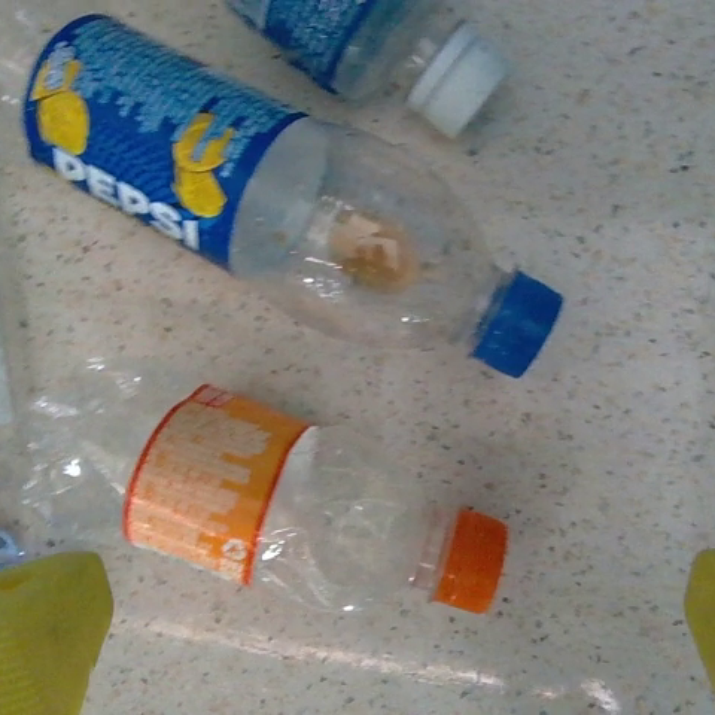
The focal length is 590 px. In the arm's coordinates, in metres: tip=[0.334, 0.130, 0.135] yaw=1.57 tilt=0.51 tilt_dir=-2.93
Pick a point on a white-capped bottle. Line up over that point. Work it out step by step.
White-capped bottle: at (356, 45)
Spot straight below the gripper: (427, 484)
Gap right in the picture ≈ -0.019 m
Gap up in the picture ≈ 0.134 m
Picture right, in the arm's axes = (cos(yaw), sin(yaw)) = (cos(1.57), sin(1.57)) = (0.001, 1.000)
Picture up, in the arm's axes = (-sin(yaw), cos(yaw)) = (-1.000, 0.001)
Move = gap right · picture right + gap up · picture up = -0.019 · (0.001, 1.000) + 0.134 · (-1.000, 0.001) = (-0.134, -0.019) m
New position = tip + move = (0.334, 0.130) + (-0.134, -0.019) = (0.200, 0.111) m
Length of the move = √((-0.134)² + (-0.019)²) = 0.135 m
Lined up to begin with (within 0.02 m)? 0.135 ≥ 0.02, so no
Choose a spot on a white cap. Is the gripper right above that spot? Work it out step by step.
White cap: at (465, 70)
Spot straight below the gripper: (427, 484)
Gap right in the picture ≈ 0.014 m
Gap up in the picture ≈ 0.131 m
Picture right, in the arm's axes = (cos(yaw), sin(yaw)) = (cos(1.57), sin(1.57)) = (0.001, 1.000)
Picture up, in the arm's axes = (-sin(yaw), cos(yaw)) = (-1.000, 0.001)
Move = gap right · picture right + gap up · picture up = 0.014 · (0.001, 1.000) + 0.131 · (-1.000, 0.001) = (-0.131, 0.014) m
New position = tip + move = (0.334, 0.130) + (-0.131, 0.014) = (0.203, 0.144) m
Length of the move = √((-0.131)² + 0.014²) = 0.132 m
Lined up (within 0.02 m)? 0.132 ≥ 0.02, so no
